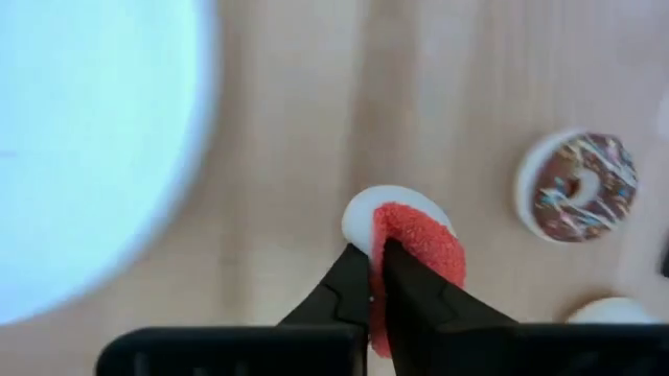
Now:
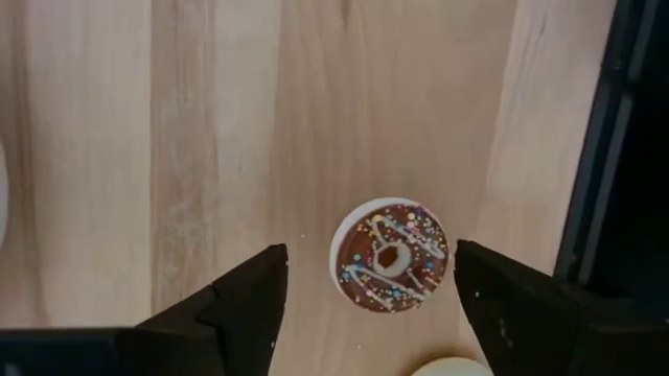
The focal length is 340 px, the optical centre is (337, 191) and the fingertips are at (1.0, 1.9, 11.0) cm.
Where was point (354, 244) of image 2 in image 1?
[555, 167]
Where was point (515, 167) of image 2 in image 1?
out of view
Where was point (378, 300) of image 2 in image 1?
[572, 226]
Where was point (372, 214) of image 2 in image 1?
[571, 139]
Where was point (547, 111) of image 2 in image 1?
out of view
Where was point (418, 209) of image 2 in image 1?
[614, 136]
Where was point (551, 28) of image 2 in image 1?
out of view
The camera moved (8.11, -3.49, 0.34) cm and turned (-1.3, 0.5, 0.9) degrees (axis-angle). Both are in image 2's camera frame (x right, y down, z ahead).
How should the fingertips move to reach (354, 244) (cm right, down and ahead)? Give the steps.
In image 1: (555, 167)
Lens distortion: small
Corrected for the turn = (555, 167) rotated by (1.3, -0.5, -0.9) degrees = (551, 156)
Parallax in x = 551 - 354 = 197 px
Pixels from centre = 551 - 337 = 214 px
Depth = (focal length × move right - pixels from centre × move ahead) / parallax = (340 × 8.11 - 214 × 0.34) / 197 = (2757.4 - 72.76) / 197 = 2684.64 / 197 = 13.6 cm
Right of the camera = (x - centre x) × depth / focal length = (354 - 337) × 13.6 / 340 = 0.7 cm
Down from the camera = (y - centre y) × depth / focal length = (244 - 191) × 13.6 / 340 = 2.1 cm
From the fingertips = (right, down, depth) - fingertips = (0.7, 2.1, 13.6) - (1.0, 1.9, 11.0) = (-0.3, 0.2, 2.6) cm
Is that point where the fingertips would close? no
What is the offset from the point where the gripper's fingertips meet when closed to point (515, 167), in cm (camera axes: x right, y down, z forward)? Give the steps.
In image 1: out of view, so can't triangulate
Depth ≈ 15.6 cm
Right of the camera = (x - centre x) × depth / focal length = (515 - 337) × 15.6 / 340 = 8.2 cm
Down from the camera = (y - centre y) × depth / focal length = (167 - 191) × 15.6 / 340 = -1.1 cm
From the fingertips = (right, down, depth) - fingertips = (8.2, -1.1, 15.6) - (1.0, 1.9, 11.0) = (7.2, -3.0, 4.6) cm
Is that point where the fingertips would close? no
